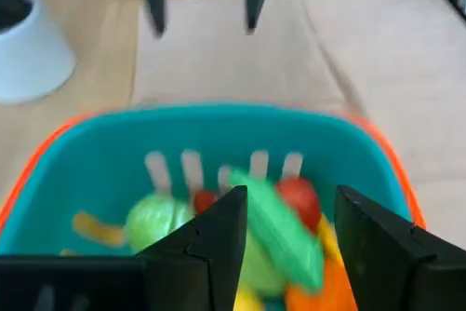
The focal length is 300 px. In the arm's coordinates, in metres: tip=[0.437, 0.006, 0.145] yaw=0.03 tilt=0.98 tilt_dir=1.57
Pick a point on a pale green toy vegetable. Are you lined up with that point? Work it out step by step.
Pale green toy vegetable: at (284, 236)
Going straight down, the gripper lands at: (272, 277)
Error right in the picture ≈ 0.006 m
Error up in the picture ≈ 0.020 m
Picture right, in the arm's axes = (cos(yaw), sin(yaw)) = (cos(0.03), sin(0.03)) = (1.000, 0.030)
Picture up, in the arm's axes = (-sin(yaw), cos(yaw)) = (-0.030, 1.000)
Move = error right × picture right + error up × picture up = 0.006 × (1.000, 0.030) + 0.020 × (-0.030, 1.000) = (0.005, 0.020) m
Target = tip + move = (0.437, 0.006) + (0.005, 0.020) = (0.442, 0.026) m
Length of the move = √(0.005² + 0.020²) = 0.021 m
Lined up (within 0.02 m)? 0.021 ≥ 0.02, so no
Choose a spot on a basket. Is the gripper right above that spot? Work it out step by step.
Basket: at (89, 170)
Going straight down, the gripper lands at: (272, 277)
Error right in the picture ≈ -0.126 m
Error up in the picture ≈ 0.058 m
Picture right, in the arm's axes = (cos(yaw), sin(yaw)) = (cos(0.03), sin(0.03)) = (1.000, 0.030)
Picture up, in the arm's axes = (-sin(yaw), cos(yaw)) = (-0.030, 1.000)
Move = error right × picture right + error up × picture up = -0.126 × (1.000, 0.030) + 0.058 × (-0.030, 1.000) = (-0.128, 0.054) m
Target = tip + move = (0.437, 0.006) + (-0.128, 0.054) = (0.309, 0.060) m
Length of the move = √((-0.128)² + 0.054²) = 0.139 m
Lined up (within 0.02 m)? 0.139 ≥ 0.02, so no
